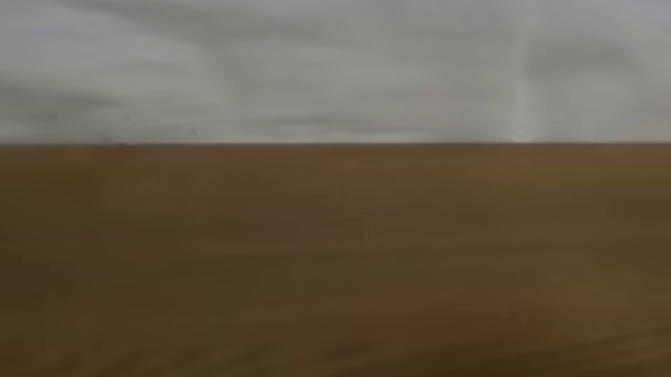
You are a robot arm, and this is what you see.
camera range to the spot at pixel (267, 33) = 61.9 cm
depth reading for the spot at pixel (474, 348) = 42.0 cm
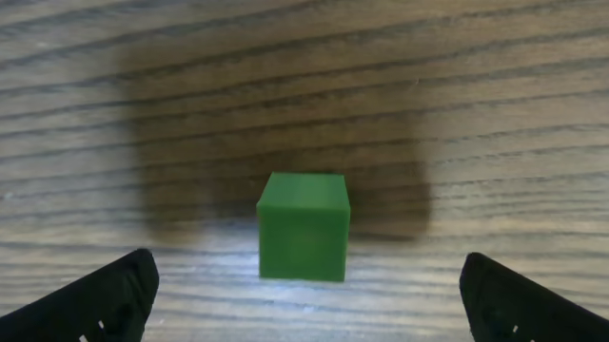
camera range to the green cube at (304, 226) = 8.9 cm
depth reading for the bench at (495, 113) = 10.4 cm
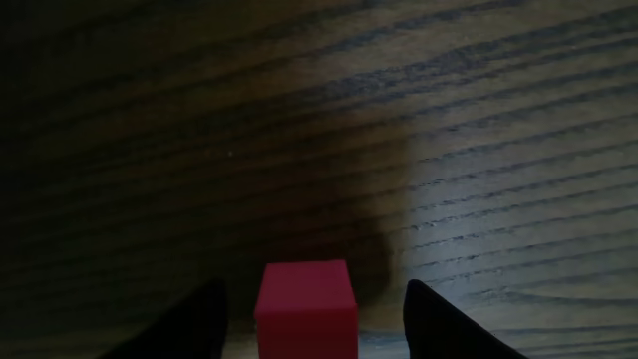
camera range to the red cube at (306, 309) = 7.6 cm
depth reading for the spot at pixel (131, 33) = 8.9 cm
